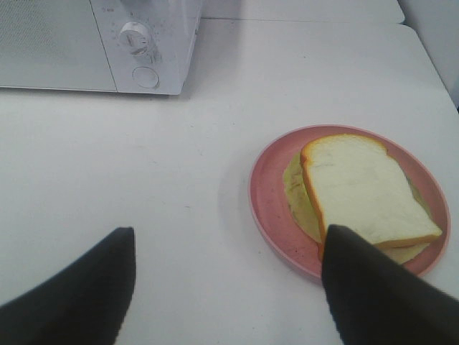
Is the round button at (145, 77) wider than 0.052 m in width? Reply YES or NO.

NO

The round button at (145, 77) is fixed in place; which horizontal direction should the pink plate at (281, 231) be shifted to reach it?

left

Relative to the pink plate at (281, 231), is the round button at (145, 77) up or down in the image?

up

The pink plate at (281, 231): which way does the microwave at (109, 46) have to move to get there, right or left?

right

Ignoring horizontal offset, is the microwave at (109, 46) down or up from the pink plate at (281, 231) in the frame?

up

